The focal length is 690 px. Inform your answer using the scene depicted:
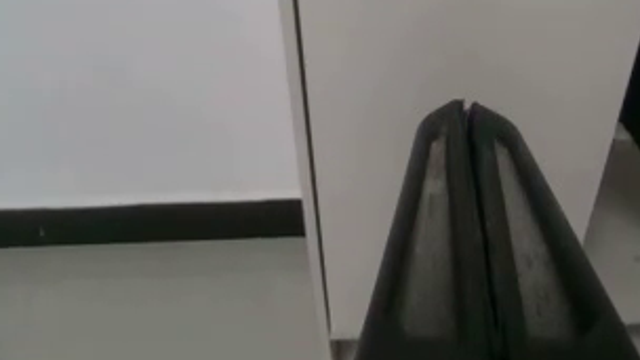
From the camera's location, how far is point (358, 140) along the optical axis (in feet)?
1.59

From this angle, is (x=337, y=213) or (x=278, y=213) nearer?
(x=337, y=213)

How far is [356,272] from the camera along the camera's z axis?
589 mm

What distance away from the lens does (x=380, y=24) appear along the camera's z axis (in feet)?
1.38

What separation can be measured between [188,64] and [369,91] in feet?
1.18

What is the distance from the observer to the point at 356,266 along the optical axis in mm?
585

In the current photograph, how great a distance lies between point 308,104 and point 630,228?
475mm

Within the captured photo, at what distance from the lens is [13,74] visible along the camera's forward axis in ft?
2.56

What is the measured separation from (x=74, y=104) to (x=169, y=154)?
0.12 meters

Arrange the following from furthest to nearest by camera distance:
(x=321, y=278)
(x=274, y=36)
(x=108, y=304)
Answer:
(x=108, y=304) → (x=274, y=36) → (x=321, y=278)

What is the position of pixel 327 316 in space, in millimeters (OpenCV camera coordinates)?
(8, 124, 632)

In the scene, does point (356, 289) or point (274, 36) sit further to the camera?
point (274, 36)

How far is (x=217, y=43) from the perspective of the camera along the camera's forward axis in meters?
0.74

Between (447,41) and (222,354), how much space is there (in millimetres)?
534

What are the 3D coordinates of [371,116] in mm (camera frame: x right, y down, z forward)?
(36, -43, 470)

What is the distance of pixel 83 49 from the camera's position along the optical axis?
756 millimetres

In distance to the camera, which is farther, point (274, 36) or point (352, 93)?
point (274, 36)

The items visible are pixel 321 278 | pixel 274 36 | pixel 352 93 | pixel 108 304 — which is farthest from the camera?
pixel 108 304

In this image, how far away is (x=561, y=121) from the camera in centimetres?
48.0

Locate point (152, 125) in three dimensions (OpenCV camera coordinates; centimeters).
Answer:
(-19.1, -6.4, 82.5)

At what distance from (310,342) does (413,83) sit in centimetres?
46.2

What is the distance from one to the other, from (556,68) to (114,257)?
67.7 cm

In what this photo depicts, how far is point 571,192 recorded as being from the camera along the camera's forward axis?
0.53 metres
